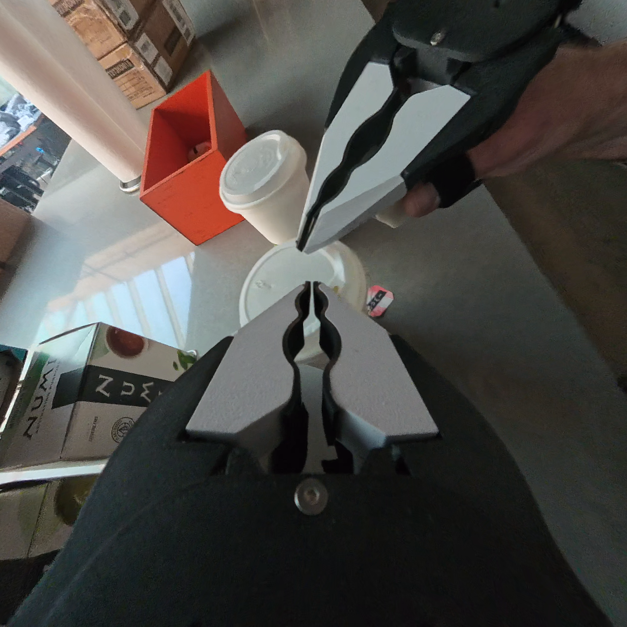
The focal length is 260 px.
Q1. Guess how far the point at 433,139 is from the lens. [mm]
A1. Around 120 millimeters

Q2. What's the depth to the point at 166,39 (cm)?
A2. Around 78.2 centimeters

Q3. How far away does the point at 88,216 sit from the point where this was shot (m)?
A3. Around 0.649 meters

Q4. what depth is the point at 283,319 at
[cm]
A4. Around 10.4 centimeters

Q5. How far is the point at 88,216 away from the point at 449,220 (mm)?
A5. Around 803 millimeters

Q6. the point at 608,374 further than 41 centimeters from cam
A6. No

